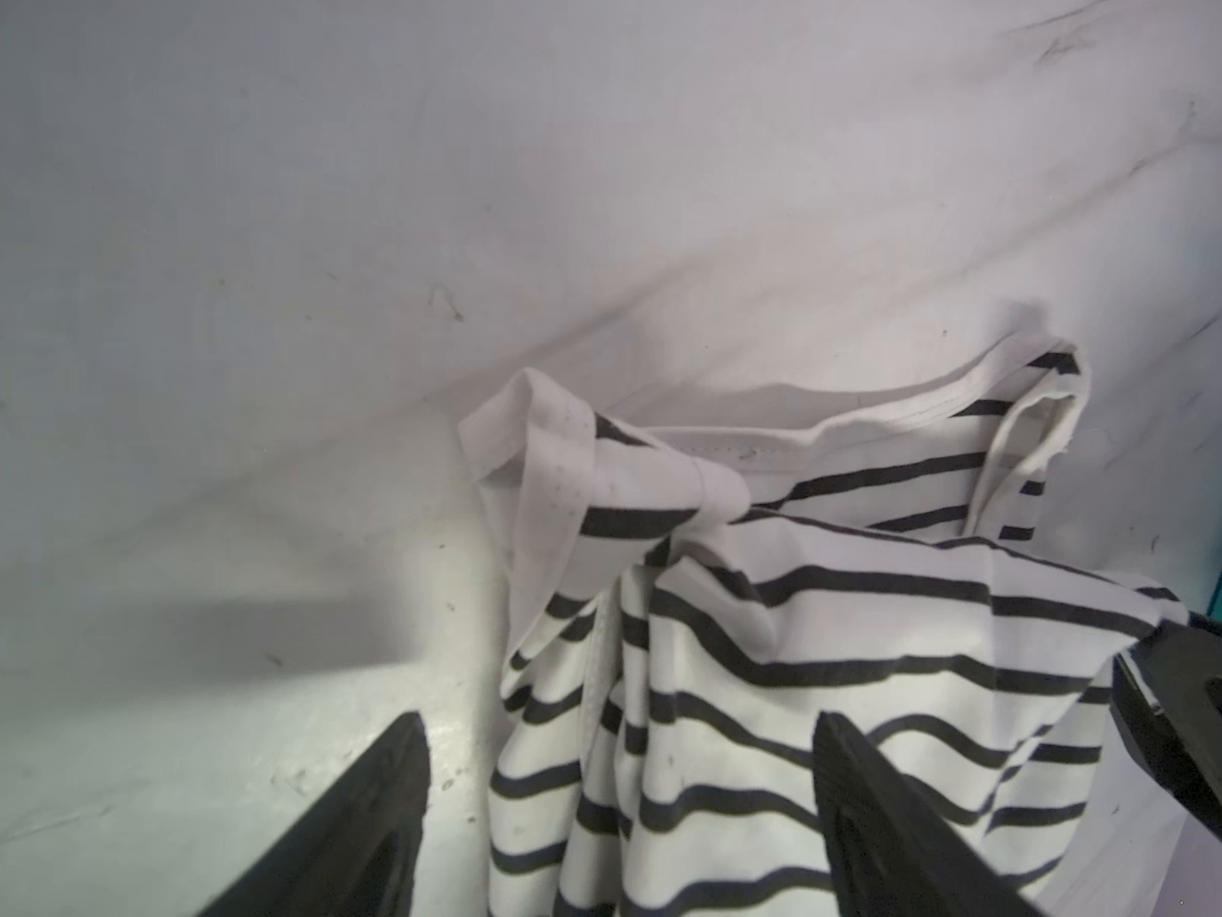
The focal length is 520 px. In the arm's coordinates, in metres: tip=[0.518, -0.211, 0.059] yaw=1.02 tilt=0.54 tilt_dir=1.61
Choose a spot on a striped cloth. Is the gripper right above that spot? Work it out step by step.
Striped cloth: at (750, 581)
Where the gripper would land: (574, 674)
Gap right in the picture ≈ 0.033 m
Gap up in the picture ≈ 0.023 m
Picture right, in the arm's axes = (cos(yaw), sin(yaw)) = (cos(1.02), sin(1.02)) = (0.523, 0.852)
Picture up, in the arm's axes = (-sin(yaw), cos(yaw)) = (-0.852, 0.523)
Move = gap right × picture right + gap up × picture up = 0.033 × (0.523, 0.852) + 0.023 × (-0.852, 0.523) = (-0.002, 0.040) m
New position = tip + move = (0.518, -0.211) + (-0.002, 0.040) = (0.516, -0.171) m
Length of the move = √((-0.002)² + 0.040²) = 0.040 m
Lined up (within 0.02 m)? 0.040 ≥ 0.02, so no
